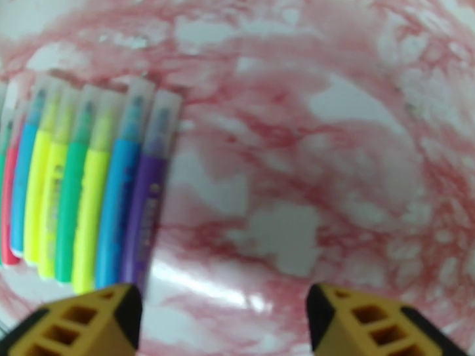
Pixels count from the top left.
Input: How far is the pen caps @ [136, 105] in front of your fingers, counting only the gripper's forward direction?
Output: About 9.2 cm
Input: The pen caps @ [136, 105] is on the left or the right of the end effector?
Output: Left
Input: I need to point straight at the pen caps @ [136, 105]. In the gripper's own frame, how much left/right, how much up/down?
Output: 5.4 cm to the left, 4.8 cm up
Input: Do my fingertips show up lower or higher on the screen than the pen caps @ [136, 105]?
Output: Lower
